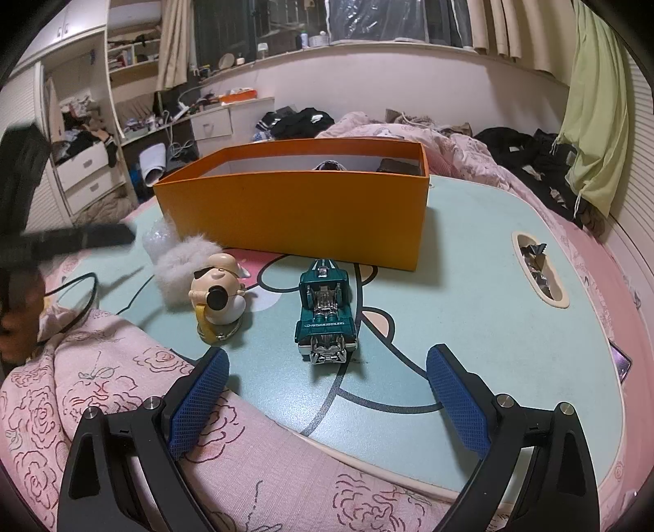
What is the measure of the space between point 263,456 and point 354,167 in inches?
10.05

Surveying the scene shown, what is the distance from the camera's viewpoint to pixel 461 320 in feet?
0.438

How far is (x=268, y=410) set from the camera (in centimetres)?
10.3

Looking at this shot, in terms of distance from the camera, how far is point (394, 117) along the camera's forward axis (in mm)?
1053

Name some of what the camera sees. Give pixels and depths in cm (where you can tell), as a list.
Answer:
- white fluffy ball (182, 262): 15.6 cm
- teal toy car (325, 311): 12.0 cm
- pink quilt (123, 405)
- orange box (294, 205): 15.8 cm
- mint lap table (491, 307): 13.7 cm
- cream figurine keychain (219, 293): 12.4 cm

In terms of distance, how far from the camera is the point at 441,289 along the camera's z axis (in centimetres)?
15.4

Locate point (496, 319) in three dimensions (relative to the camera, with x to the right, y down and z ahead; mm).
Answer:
(105, 25, 130)

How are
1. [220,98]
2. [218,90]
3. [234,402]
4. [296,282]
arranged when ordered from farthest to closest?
[218,90]
[220,98]
[296,282]
[234,402]

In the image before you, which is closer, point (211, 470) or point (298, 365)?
point (211, 470)

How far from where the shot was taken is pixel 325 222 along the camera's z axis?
161 millimetres

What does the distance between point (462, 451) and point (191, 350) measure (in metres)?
0.150

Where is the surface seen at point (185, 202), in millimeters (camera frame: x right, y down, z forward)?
(-119, -64, 182)

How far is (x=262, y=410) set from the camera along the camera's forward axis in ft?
0.338

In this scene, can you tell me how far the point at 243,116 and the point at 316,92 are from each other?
0.456 metres

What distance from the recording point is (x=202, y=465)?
61mm

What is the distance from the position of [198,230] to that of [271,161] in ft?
0.404

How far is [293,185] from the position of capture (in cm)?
14.8

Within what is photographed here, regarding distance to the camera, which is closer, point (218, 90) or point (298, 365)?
point (298, 365)
